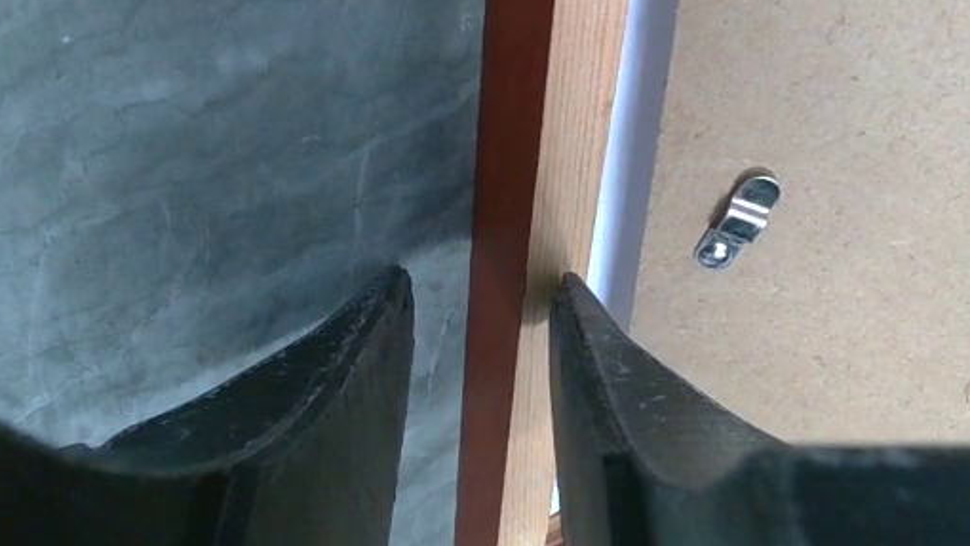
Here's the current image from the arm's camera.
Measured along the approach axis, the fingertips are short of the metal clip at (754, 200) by 4cm.
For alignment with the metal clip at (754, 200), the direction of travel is right.
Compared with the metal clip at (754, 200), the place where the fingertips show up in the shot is lower.
